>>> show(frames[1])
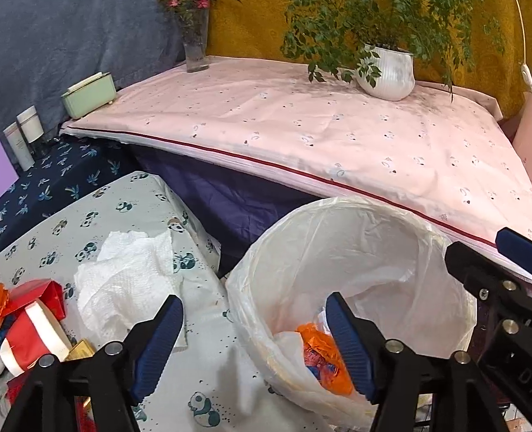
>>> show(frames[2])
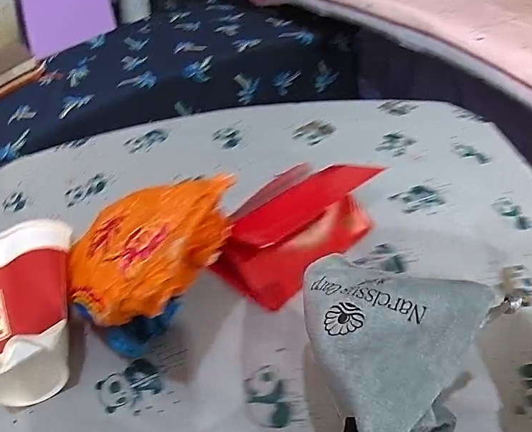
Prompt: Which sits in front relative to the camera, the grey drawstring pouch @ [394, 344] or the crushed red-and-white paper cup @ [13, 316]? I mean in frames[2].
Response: The grey drawstring pouch.

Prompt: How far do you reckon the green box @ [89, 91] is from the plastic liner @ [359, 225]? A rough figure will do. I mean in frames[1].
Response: 88 centimeters.

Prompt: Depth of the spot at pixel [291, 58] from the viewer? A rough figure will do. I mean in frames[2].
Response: 67 centimeters.

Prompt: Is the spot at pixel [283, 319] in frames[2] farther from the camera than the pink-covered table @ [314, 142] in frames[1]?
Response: No.

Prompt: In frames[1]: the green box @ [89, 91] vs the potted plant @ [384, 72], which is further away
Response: The green box.

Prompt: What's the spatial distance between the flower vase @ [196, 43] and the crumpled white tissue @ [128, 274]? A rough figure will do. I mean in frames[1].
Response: 99 centimeters.

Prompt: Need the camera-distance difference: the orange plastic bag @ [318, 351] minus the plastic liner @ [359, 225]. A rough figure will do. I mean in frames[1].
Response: 5 centimeters.

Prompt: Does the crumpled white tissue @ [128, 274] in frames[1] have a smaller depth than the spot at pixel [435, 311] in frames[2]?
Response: No.

